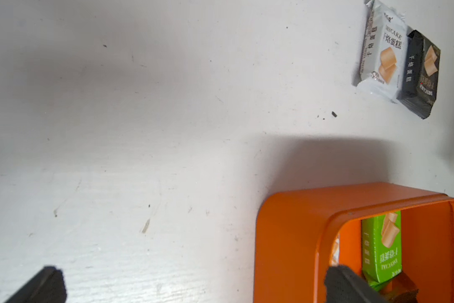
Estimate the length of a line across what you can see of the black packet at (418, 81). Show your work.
True size ≈ 7.8 cm
Endpoints: (414, 112), (426, 38)
Size in pixels = √((426 - 414)² + (112 - 38)²) = 75 px
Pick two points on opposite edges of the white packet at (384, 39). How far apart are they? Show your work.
True size ≈ 8.0 cm
Endpoints: (378, 94), (389, 7)
Size in pixels = √((389 - 378)² + (94 - 7)²) = 88 px
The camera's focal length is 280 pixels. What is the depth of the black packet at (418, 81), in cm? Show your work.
Depth = focal length · true size / size in pixels = 280 · 7.8 / 75 = 29.1 cm
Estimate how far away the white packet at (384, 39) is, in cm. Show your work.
Depth = focal length · true size / size in pixels = 280 · 8.0 / 88 = 25.5 cm
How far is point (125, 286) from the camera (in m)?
0.164
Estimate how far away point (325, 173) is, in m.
0.247
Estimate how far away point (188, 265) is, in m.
0.183
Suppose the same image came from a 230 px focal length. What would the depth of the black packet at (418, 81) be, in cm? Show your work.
Depth = focal length · true size / size in pixels = 230 · 7.8 / 75 = 23.9 cm
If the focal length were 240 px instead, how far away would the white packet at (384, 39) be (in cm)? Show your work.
Depth = focal length · true size / size in pixels = 240 · 8.0 / 88 = 21.8 cm
